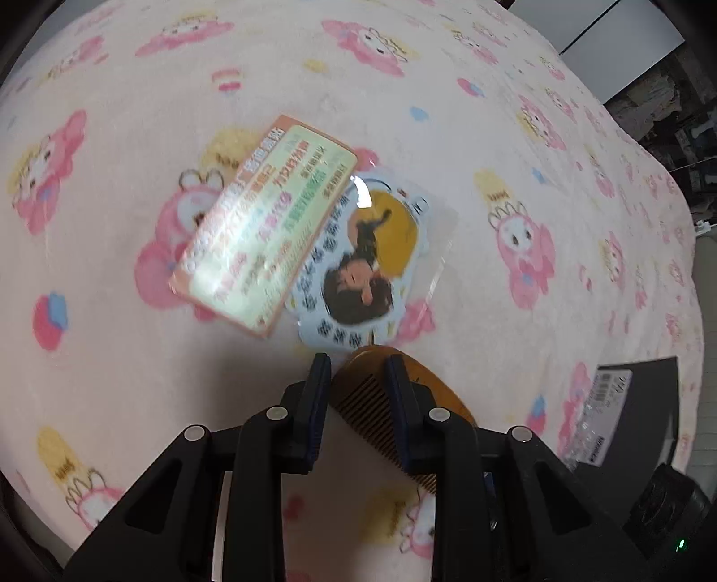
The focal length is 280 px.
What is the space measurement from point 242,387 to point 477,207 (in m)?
0.17

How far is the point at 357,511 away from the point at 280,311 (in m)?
0.11

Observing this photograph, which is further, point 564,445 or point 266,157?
point 564,445

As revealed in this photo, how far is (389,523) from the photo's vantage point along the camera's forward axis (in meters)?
0.11

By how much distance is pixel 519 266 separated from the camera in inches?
6.49

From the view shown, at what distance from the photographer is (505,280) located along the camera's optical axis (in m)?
0.16

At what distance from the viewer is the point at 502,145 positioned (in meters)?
0.19

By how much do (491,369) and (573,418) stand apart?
124 mm

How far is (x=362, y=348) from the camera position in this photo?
0.12 m

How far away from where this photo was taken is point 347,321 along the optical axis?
123 mm

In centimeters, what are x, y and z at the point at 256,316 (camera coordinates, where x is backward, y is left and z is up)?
(-11.2, 4.2, -1.1)

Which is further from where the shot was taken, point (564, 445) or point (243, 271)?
point (564, 445)

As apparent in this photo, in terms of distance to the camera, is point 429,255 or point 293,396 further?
point 429,255

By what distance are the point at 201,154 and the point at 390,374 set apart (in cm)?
13.9

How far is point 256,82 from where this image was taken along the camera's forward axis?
0.13 meters

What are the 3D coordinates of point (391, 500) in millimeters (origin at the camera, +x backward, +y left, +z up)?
(-113, -19, -109)

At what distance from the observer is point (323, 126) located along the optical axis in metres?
0.14
